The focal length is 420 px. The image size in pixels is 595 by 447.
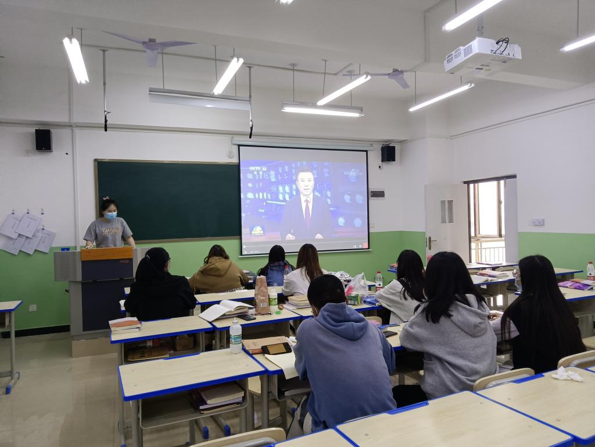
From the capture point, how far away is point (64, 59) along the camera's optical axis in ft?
18.0

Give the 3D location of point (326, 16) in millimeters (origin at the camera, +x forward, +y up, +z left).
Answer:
(4352, 2141, -304)

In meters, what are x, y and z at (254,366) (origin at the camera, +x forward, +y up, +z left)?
(2.32, -0.79, 0.24)

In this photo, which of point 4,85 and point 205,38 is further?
point 4,85

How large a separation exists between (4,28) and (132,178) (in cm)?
237

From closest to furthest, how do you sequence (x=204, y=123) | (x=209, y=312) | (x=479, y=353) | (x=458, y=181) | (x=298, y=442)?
1. (x=298, y=442)
2. (x=479, y=353)
3. (x=209, y=312)
4. (x=204, y=123)
5. (x=458, y=181)

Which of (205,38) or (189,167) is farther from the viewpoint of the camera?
(189,167)

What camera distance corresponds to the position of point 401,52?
15.3ft

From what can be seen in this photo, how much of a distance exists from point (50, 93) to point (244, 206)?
3.18 metres

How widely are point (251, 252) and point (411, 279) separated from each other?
407cm

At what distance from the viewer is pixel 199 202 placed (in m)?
6.73

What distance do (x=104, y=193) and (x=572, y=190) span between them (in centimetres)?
668

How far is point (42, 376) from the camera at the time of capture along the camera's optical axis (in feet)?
14.1

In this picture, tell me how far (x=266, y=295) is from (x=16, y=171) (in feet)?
14.7

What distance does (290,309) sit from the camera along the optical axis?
3699 mm

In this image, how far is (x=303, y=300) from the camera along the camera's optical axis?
12.4 feet

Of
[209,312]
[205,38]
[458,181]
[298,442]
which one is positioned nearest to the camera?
[298,442]

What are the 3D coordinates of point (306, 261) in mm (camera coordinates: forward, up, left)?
(4281, -388, -92)

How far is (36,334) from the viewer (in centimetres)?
593

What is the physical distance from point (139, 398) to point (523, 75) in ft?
18.2

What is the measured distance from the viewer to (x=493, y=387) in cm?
200

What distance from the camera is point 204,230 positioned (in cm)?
677

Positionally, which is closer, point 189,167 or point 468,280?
point 468,280
